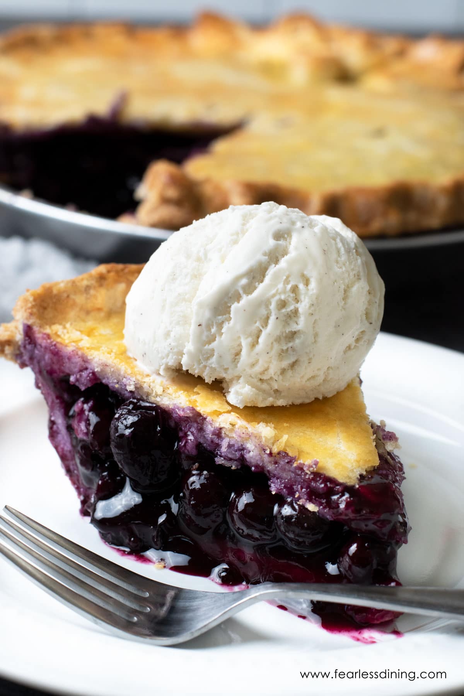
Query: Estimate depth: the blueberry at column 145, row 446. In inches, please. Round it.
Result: 10 inches.
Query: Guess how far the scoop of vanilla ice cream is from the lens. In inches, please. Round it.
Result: 9 inches.
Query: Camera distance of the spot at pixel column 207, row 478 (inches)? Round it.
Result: 9 inches.
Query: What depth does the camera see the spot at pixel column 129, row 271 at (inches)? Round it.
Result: 11 inches.
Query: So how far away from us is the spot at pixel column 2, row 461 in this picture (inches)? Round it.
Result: 10 inches.
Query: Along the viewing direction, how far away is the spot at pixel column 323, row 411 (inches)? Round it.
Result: 9 inches.
